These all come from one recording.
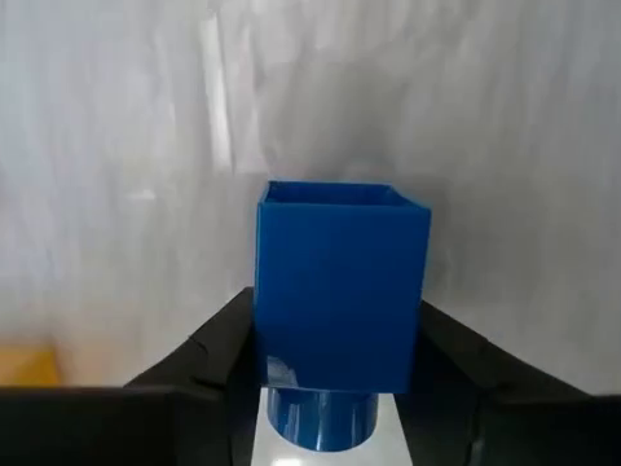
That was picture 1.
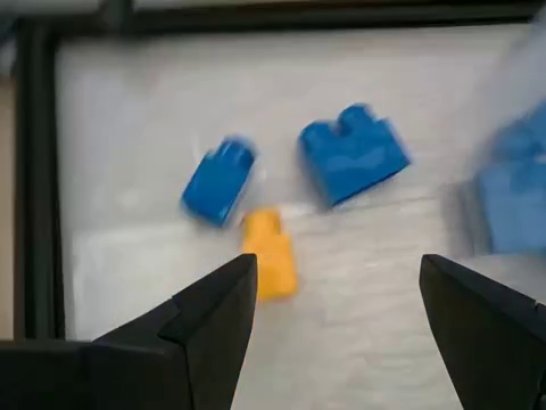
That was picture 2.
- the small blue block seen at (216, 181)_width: 0.035m
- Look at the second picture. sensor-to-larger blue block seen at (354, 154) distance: 0.256m
